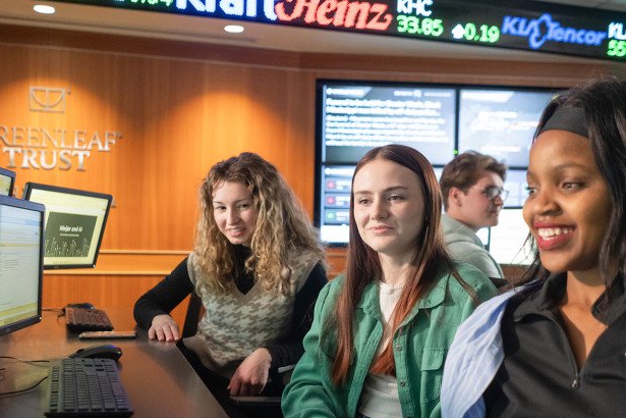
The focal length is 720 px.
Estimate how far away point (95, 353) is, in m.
2.039
